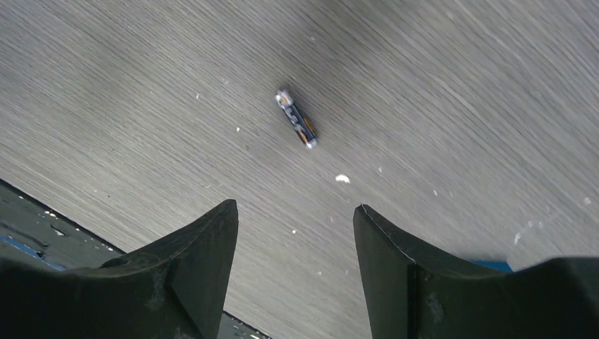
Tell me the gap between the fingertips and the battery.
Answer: 7.0cm
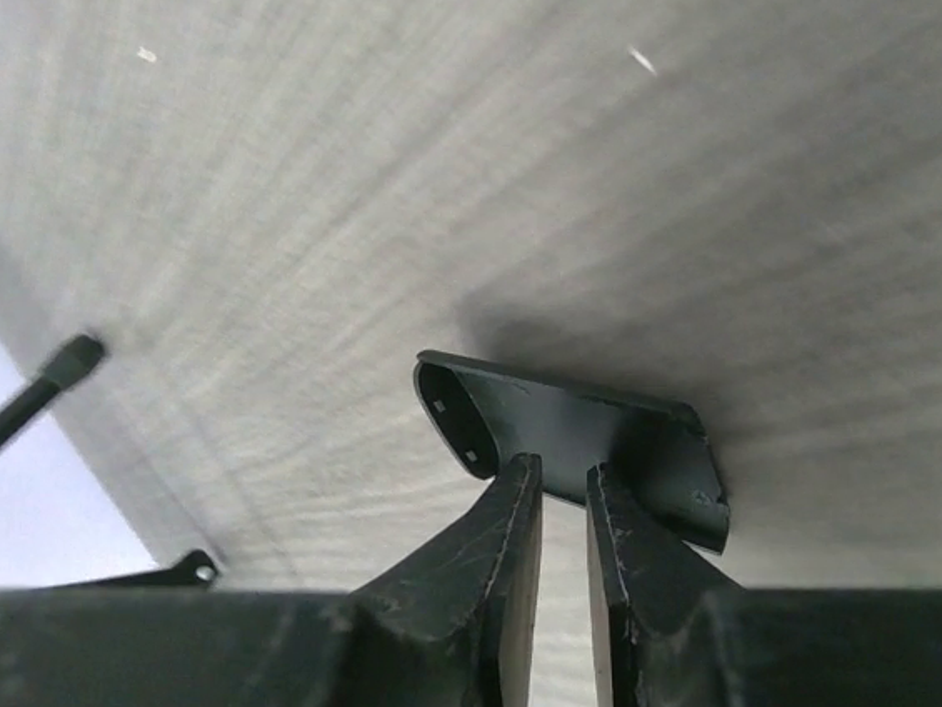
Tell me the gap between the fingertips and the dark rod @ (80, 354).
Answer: 28.9cm
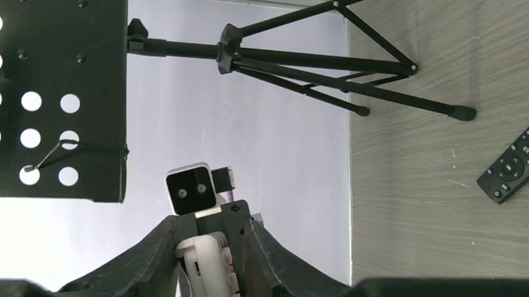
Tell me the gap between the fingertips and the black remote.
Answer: 38.3cm
